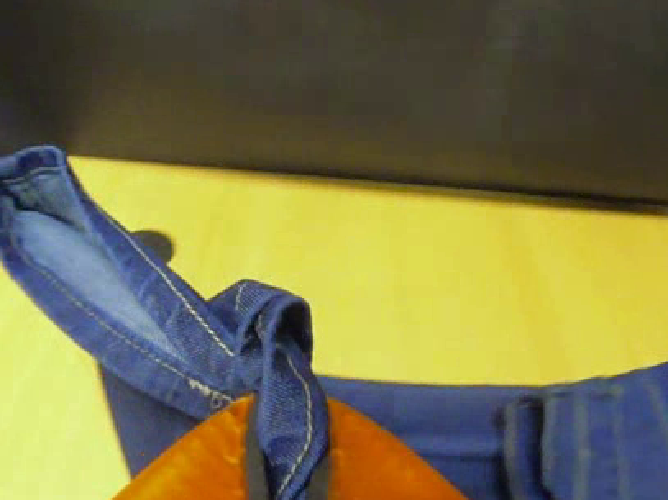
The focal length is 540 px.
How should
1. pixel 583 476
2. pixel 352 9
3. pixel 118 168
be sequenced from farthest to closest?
pixel 118 168 > pixel 352 9 > pixel 583 476

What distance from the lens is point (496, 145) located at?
0.46 meters

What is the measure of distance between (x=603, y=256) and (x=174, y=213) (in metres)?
0.40

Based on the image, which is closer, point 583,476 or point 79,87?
point 583,476

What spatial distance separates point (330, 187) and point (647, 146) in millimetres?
327

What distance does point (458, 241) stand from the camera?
0.46 metres

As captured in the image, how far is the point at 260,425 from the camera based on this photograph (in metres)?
0.13

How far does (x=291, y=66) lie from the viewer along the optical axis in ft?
1.34

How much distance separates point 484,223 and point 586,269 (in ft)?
0.36

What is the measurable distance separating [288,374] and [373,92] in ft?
1.12

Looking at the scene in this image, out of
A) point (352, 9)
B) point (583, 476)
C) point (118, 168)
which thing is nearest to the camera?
point (583, 476)

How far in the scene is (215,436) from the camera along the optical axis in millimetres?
125

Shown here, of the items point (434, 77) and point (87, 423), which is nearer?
point (87, 423)

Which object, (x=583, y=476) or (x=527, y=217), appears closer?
(x=583, y=476)

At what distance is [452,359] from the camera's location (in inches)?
14.30

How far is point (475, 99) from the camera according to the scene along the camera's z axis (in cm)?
42.4

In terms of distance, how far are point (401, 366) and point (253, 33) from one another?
310 millimetres

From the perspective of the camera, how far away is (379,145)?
0.47 m

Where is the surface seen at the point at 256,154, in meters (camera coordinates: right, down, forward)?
(-0.074, -0.102, 0.488)

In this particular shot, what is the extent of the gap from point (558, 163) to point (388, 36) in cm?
22.2

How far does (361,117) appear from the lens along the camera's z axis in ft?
1.47

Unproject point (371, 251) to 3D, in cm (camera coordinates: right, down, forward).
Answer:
(3.2, 0.2, 44.5)

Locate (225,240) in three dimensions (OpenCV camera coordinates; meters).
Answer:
(-0.092, -0.009, 0.442)
